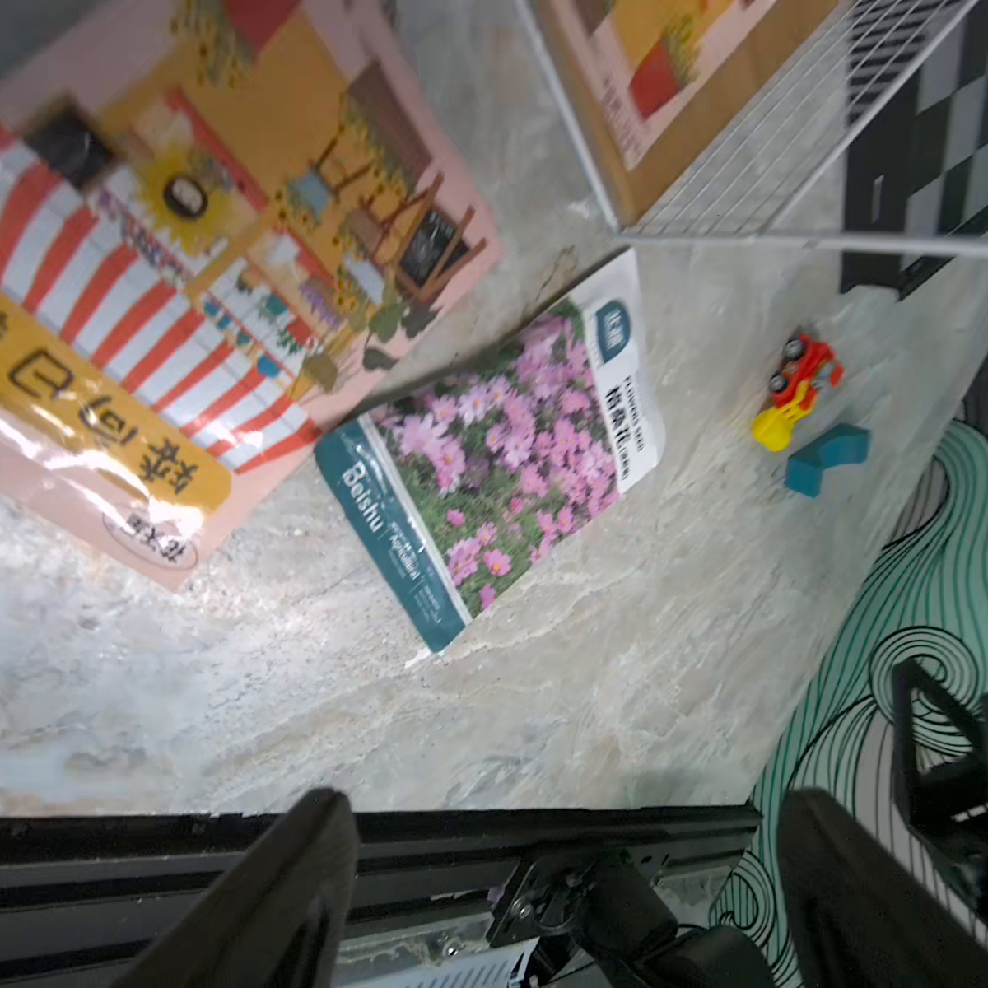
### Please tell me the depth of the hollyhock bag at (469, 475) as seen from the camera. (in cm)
25.5cm

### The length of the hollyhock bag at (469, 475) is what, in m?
0.166m

